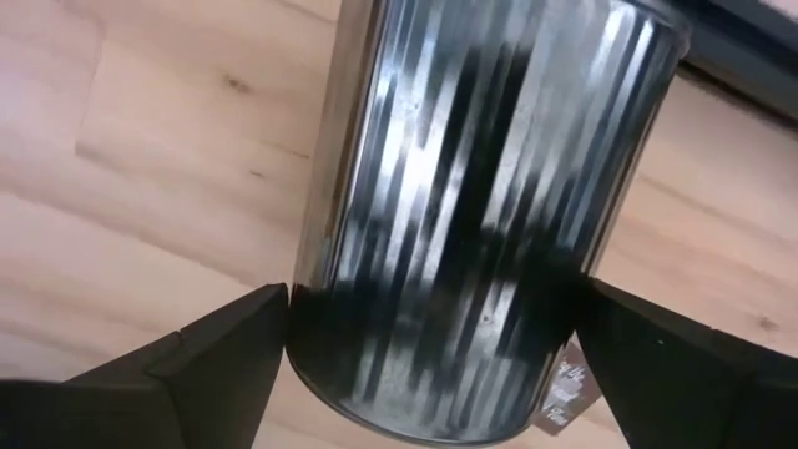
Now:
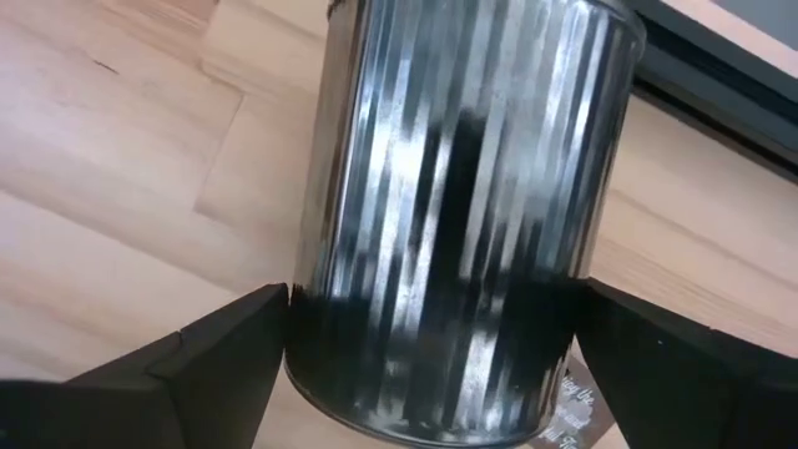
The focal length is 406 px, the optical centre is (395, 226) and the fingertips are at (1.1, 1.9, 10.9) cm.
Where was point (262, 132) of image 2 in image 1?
[136, 64]
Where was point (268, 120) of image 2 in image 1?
[139, 49]
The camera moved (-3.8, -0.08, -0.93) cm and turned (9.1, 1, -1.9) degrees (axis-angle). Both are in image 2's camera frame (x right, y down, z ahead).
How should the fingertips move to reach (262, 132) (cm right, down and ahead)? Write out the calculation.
Same point in image 1: (136, 64)
Lens distortion: small
With the camera's turn undone = (136, 64) rotated by (-9.1, -1, 1.9) degrees = (144, 125)
Parallax in x = 144 − 262 = -118 px
Pixels from centre = 144 − 395 = -251 px
Depth = (focal length × move right − pixels from centre × move ahead) ÷ parallax = (406 × (-3.8) − (-251) × (-0.93)) ÷ (-118) = (-1542.8 − 233.43) ÷ (-118) = -1776.23 ÷ (-118) = 15.1 cm
Right of the camera = (x − centre x) × depth ÷ focal length = (262 − 395) × 15.1 ÷ 406 = -4.9 cm
Down from the camera = (y − centre y) × depth ÷ focal length = (132 − 226) × 15.1 ÷ 406 = -3.5 cm
From the fingertips = (right, down, depth) − fingertips = (-4.9, -3.5, 15.1) − (1.1, 1.9, 10.9) = (-6.0, -5.4, 4.2) cm
Between the fingers? no
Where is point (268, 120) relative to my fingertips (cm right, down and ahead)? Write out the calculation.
Same point in image 1: (139, 49)
Lens distortion: small
With the camera's turn undone = (139, 49) rotated by (-9.1, -1, 1.9) degrees = (148, 112)
Parallax in x = 148 − 268 = -120 px
Pixels from centre = 148 − 395 = -247 px
Depth = (focal length × move right − pixels from centre × move ahead) ÷ parallax = (406 × (-3.8) − (-247) × (-0.93)) ÷ (-120) = (-1542.8 − 229.71) ÷ (-120) = -1772.51 ÷ (-120) = 14.8 cm
Right of the camera = (x − centre x) × depth ÷ focal length = (268 − 395) × 14.8 ÷ 406 = -4.6 cm
Down from the camera = (y − centre y) × depth ÷ focal length = (120 − 226) × 14.8 ÷ 406 = -3.9 cm
From the fingertips = (right, down, depth) − fingertips = (-4.6, -3.9, 14.8) − (1.1, 1.9, 10.9) = (-5.7, -5.8, 3.9) cm
Between the fingers? no
